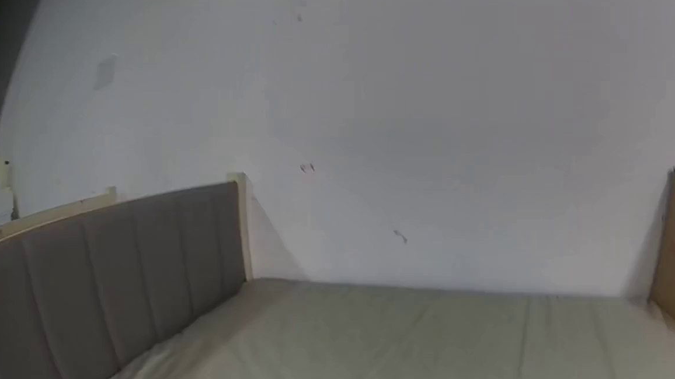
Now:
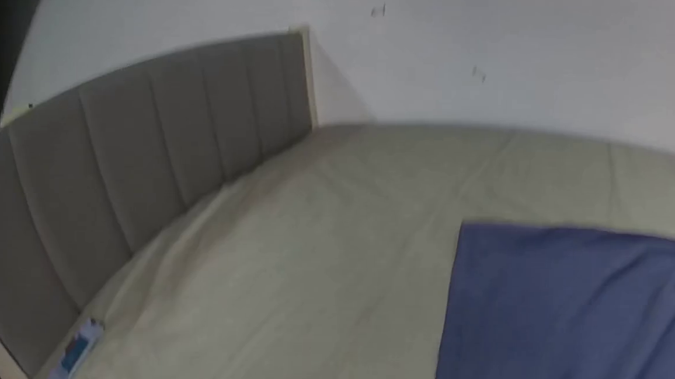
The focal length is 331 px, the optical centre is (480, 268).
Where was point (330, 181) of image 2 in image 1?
[246, 362]
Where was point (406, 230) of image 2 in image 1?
out of view
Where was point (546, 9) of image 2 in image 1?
[463, 165]
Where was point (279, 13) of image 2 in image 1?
[220, 156]
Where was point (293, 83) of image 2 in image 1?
[226, 235]
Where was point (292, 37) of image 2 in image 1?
[229, 186]
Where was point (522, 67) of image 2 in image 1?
[442, 227]
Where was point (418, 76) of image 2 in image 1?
[343, 235]
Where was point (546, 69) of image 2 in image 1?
[465, 227]
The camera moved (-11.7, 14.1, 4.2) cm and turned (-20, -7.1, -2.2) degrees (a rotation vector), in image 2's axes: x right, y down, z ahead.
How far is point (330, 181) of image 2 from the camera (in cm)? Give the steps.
In image 1: (246, 362)
Lens distortion: too large to triangulate
Depth by eye: about 60.9 cm
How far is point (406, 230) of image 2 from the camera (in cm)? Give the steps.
In image 1: out of view, so can't triangulate
Depth by eye: about 47.4 cm
